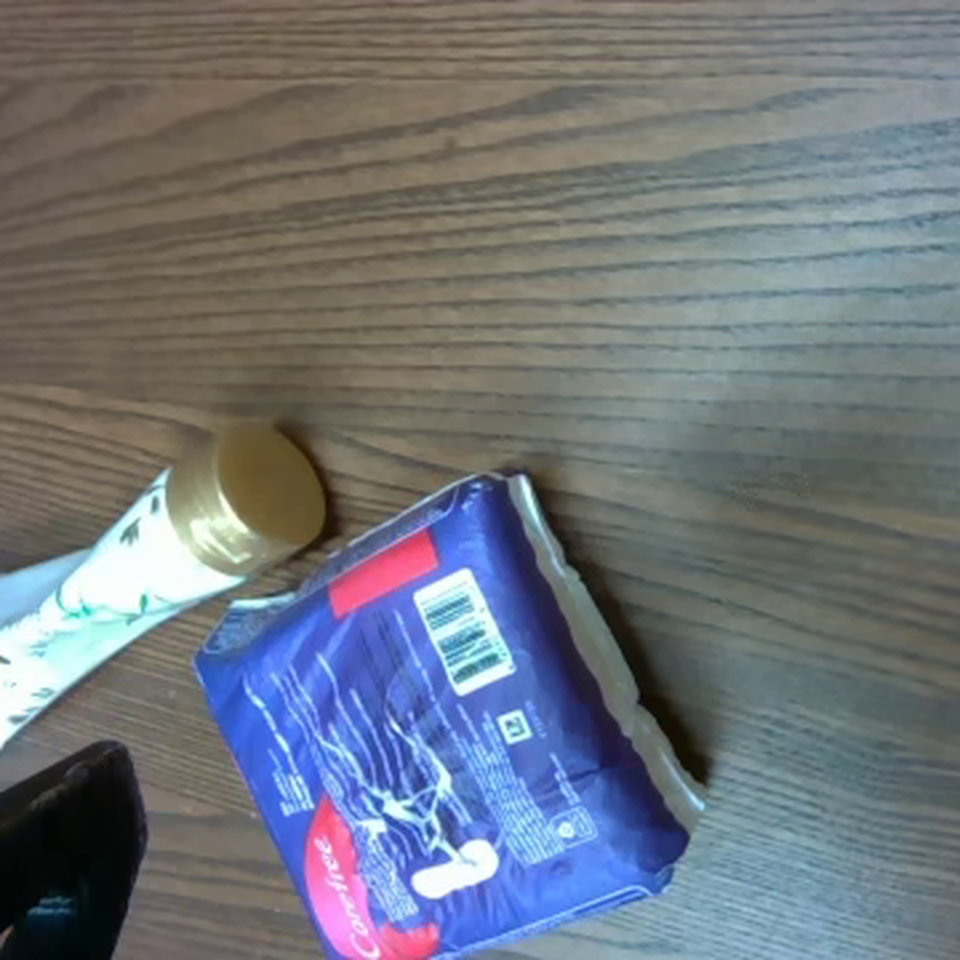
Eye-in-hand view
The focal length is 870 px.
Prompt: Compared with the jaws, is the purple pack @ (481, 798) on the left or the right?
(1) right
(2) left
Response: 2

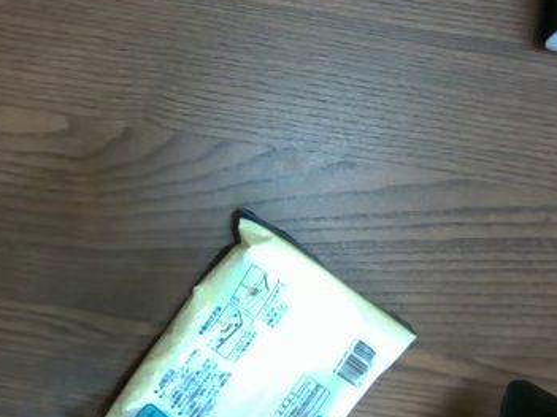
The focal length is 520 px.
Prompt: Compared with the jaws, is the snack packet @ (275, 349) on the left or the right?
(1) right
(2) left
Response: 1

